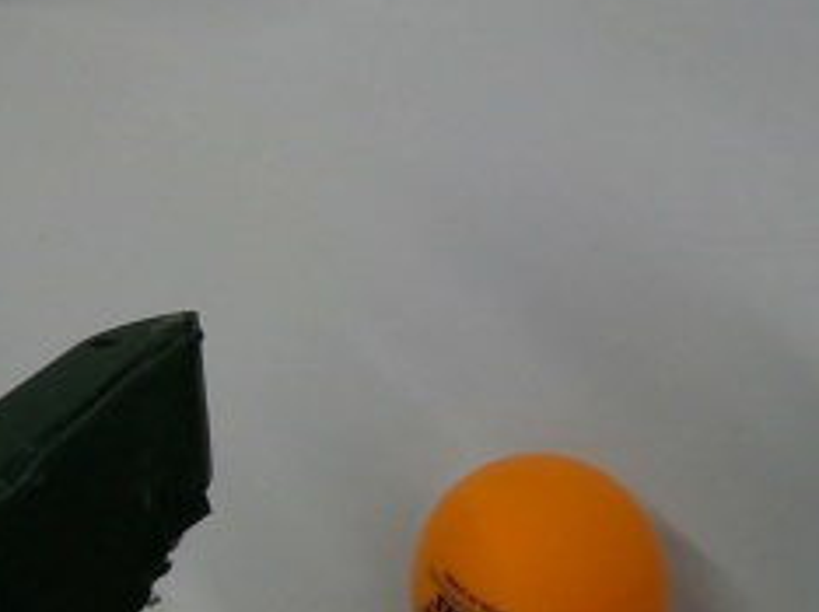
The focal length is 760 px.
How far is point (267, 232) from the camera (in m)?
0.196
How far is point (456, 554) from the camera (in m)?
0.109
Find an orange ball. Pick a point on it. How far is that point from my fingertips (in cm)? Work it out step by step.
Where the fingertips would meet: pixel (559, 323), depth ≈ 11.2 cm
Orange ball: pixel (540, 564), depth ≈ 10.6 cm
Ahead = object depth - fingertip depth = 10.6 - 11.2 = -0.6 cm
Right of the fingertips ≈ -0.3 cm
Down from the fingertips ≈ 3.3 cm
Distance = √(ahead² + right² + down²) = √((-0.6)² + (-0.3)² + 3.3²) = 3.4 cm
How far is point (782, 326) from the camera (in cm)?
16.7
